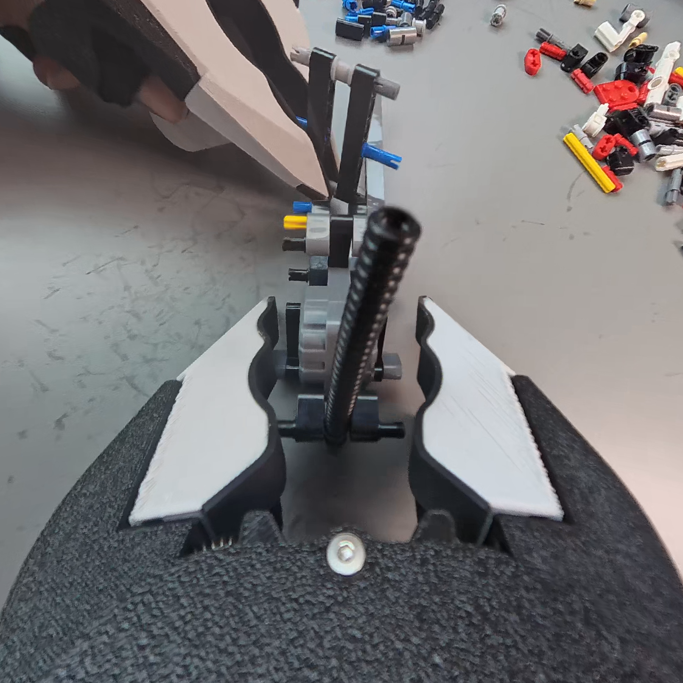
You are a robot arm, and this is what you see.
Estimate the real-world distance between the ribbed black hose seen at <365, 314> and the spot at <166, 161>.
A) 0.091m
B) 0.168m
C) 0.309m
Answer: B) 0.168m
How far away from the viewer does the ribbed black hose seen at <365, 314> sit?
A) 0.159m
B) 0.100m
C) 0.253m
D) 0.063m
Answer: D) 0.063m
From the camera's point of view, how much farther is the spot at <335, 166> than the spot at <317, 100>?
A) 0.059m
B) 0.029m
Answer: B) 0.029m
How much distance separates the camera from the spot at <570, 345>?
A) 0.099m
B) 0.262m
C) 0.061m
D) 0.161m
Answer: D) 0.161m
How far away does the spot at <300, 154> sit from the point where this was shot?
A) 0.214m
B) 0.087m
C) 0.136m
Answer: C) 0.136m
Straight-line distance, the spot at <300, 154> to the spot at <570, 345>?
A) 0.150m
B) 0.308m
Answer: A) 0.150m
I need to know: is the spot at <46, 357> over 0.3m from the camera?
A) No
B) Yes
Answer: A) No
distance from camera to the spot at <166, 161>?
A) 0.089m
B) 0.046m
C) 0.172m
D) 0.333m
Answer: C) 0.172m
